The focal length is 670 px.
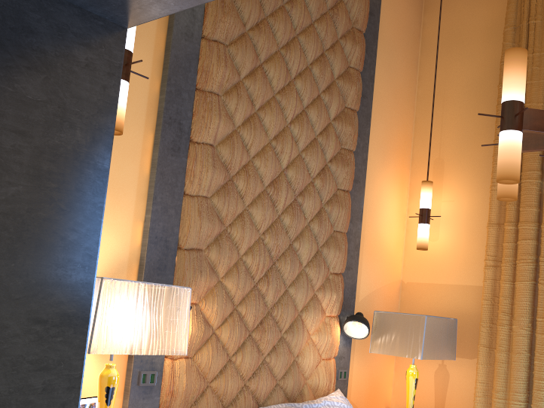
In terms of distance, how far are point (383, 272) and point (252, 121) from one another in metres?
1.85

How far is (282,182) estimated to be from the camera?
415 centimetres

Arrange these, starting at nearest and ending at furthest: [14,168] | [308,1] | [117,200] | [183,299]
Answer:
1. [14,168]
2. [183,299]
3. [117,200]
4. [308,1]

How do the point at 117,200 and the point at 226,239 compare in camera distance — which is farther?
the point at 226,239

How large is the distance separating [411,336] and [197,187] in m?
1.84

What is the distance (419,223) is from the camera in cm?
508

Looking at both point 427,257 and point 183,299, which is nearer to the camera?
point 183,299

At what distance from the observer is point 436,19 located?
5608mm

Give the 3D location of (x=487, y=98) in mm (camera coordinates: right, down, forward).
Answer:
(1661, -816, 5162)

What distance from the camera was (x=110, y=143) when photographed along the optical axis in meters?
1.86

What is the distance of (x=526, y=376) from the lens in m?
4.36

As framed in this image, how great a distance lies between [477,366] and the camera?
15.1 feet

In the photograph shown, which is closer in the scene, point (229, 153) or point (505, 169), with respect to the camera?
point (505, 169)

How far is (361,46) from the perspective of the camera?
4814 millimetres

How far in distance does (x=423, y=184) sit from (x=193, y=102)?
85.8 inches

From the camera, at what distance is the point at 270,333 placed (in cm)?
401

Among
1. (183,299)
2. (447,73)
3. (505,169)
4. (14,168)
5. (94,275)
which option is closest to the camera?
(14,168)

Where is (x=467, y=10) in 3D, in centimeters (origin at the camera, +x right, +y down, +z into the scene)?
(157, -155, 543)

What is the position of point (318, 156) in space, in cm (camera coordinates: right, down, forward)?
(31, -31, 442)

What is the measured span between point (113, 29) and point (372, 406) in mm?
3910

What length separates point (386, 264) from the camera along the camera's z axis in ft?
17.0

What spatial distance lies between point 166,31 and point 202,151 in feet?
2.16

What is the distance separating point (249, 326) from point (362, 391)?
1.44 m
